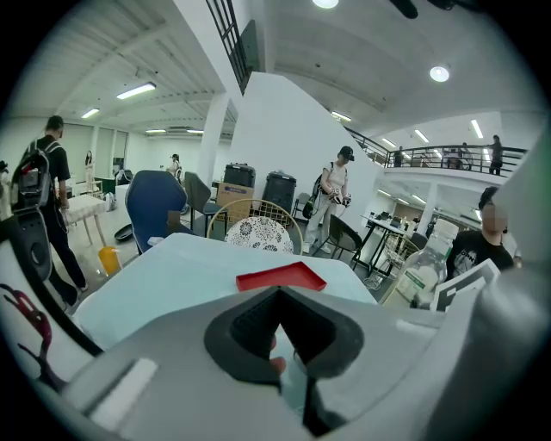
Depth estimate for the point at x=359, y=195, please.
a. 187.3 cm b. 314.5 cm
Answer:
b
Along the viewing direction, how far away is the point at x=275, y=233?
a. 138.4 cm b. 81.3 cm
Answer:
b
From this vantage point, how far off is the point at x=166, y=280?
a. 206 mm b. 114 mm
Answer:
a
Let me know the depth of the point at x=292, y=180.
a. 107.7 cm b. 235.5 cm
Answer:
b
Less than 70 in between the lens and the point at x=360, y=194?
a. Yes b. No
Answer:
b
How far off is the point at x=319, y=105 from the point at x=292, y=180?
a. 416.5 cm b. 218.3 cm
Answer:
b
